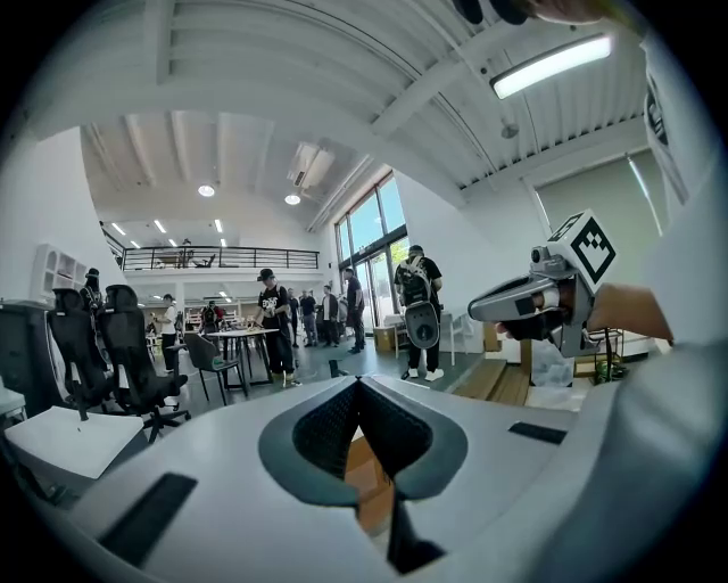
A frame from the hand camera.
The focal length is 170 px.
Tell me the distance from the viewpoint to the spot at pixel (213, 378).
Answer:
about 81.7 inches
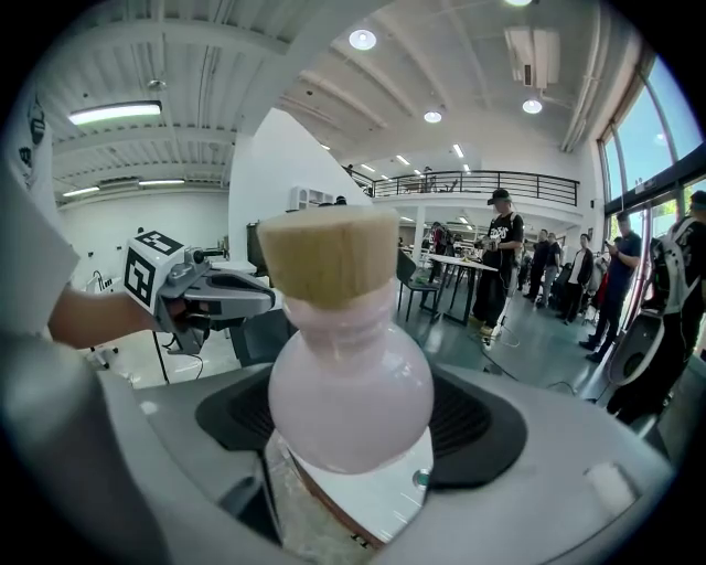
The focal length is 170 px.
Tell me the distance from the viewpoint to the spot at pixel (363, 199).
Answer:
about 179.5 inches
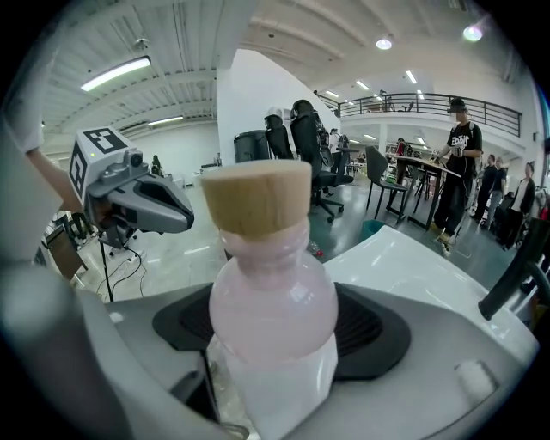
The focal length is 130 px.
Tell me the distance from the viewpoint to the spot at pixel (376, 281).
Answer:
about 6.5 inches
